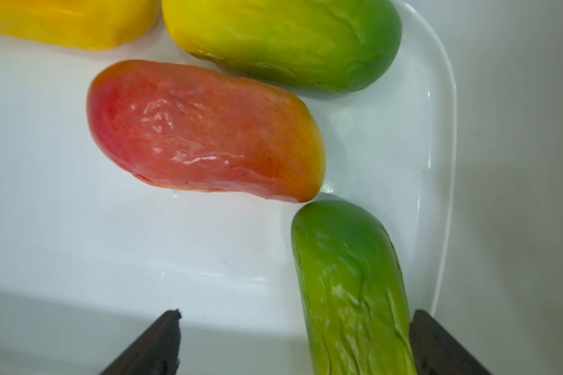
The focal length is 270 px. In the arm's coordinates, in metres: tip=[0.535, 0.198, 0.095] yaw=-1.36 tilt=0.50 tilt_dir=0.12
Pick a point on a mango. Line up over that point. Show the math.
Mango: at (267, 12)
Spot straight below the gripper: (291, 261)
Offset right in the picture ≈ -0.014 m
Offset up in the picture ≈ 0.123 m
Picture right, in the arm's axes = (cos(yaw), sin(yaw)) = (cos(-1.36), sin(-1.36)) = (0.209, -0.978)
Picture up, in the arm's axes = (-sin(yaw), cos(yaw)) = (0.978, 0.209)
Move = offset right × picture right + offset up × picture up = -0.014 × (0.209, -0.978) + 0.123 × (0.978, 0.209) = (0.117, 0.039) m
New position = tip + move = (0.535, 0.198) + (0.117, 0.039) = (0.652, 0.237) m
Distance to move = √(0.117² + 0.039²) = 0.123 m
Lined up before moving (within 0.02 m)? 0.123 ≥ 0.02, so no
